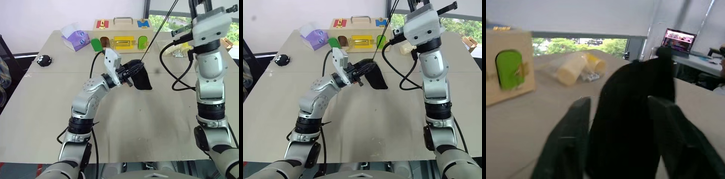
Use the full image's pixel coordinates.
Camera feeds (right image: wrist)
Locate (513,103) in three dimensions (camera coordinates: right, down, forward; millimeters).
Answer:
(-187, 27, 297)

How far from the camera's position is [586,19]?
0.827m

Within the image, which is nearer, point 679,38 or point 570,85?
point 570,85

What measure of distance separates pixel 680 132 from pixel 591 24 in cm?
90.8

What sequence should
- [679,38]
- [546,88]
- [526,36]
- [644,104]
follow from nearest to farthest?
[644,104] → [526,36] → [546,88] → [679,38]

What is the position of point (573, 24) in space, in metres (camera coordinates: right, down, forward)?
(-0.166, -0.346, 0.772)

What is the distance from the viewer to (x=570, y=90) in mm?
385

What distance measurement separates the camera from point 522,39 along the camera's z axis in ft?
0.862

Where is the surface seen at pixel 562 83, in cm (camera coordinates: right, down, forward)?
(-11.8, -2.0, 41.1)

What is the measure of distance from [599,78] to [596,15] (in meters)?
0.569

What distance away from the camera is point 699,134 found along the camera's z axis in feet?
0.211

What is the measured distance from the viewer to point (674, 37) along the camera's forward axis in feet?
4.920

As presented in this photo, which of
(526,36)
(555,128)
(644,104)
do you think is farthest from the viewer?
(526,36)

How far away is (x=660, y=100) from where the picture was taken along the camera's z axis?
0.296ft

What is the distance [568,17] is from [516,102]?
0.576m

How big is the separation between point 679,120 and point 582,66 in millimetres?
365

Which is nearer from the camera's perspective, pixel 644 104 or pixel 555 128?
pixel 555 128

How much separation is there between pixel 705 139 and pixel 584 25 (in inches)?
34.45

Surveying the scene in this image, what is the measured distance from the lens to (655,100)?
92 mm

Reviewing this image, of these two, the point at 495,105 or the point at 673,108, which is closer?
the point at 673,108

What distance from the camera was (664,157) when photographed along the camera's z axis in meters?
0.075

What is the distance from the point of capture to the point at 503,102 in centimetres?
29.1

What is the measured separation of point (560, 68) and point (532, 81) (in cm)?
7.3
